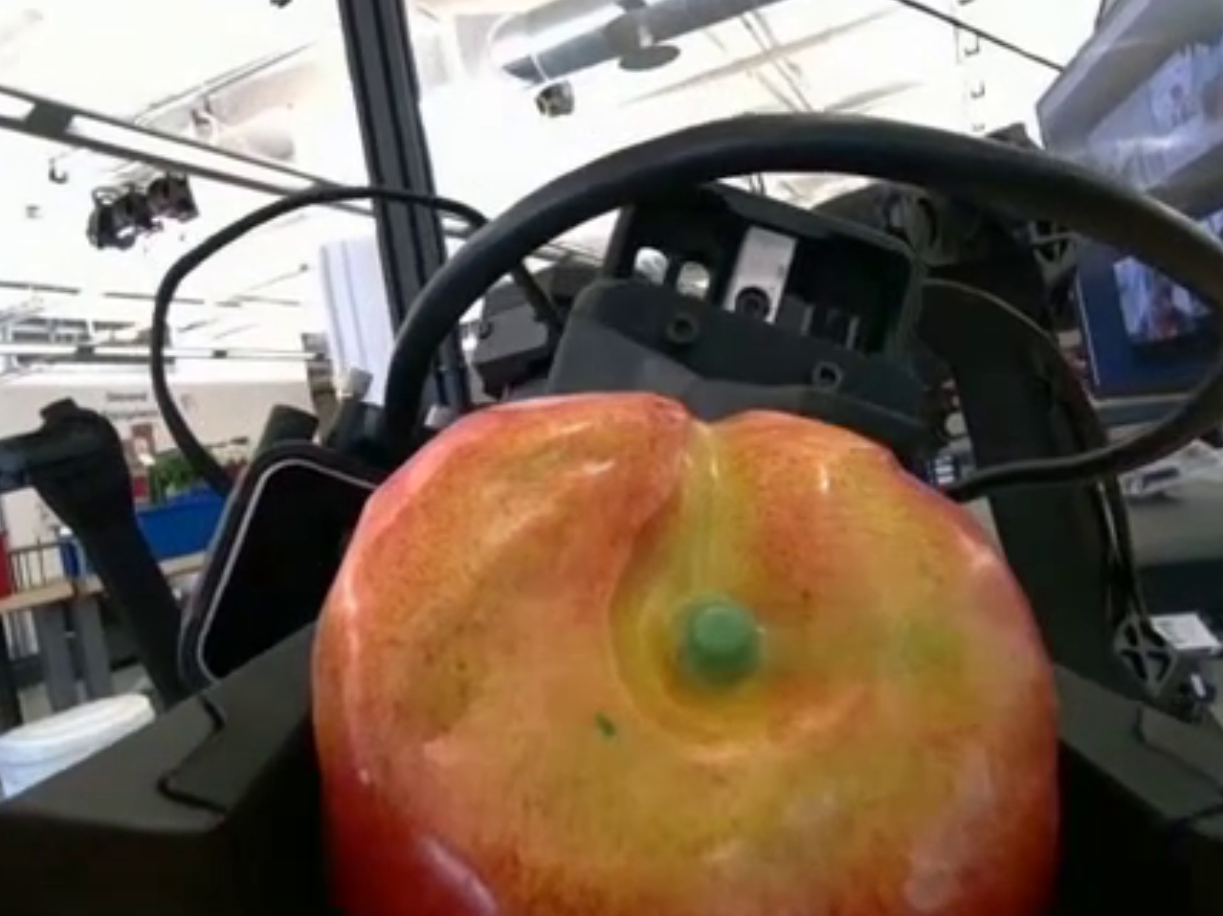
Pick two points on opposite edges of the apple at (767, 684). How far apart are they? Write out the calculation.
Actual size ≈ 5.4 cm
Edges: (314, 684), (1052, 684)
Size in pixels = 1052 - 314 = 738 px
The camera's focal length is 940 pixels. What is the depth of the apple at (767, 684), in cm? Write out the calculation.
Depth = focal length * actual size / size in pixels = 940 * 5.4 / 738 = 6.9 cm
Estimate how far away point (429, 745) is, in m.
0.06
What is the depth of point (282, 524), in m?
0.17
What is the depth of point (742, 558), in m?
0.07
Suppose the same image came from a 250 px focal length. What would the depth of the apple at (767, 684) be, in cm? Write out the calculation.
Depth = focal length * actual size / size in pixels = 250 * 5.4 / 738 = 1.8 cm
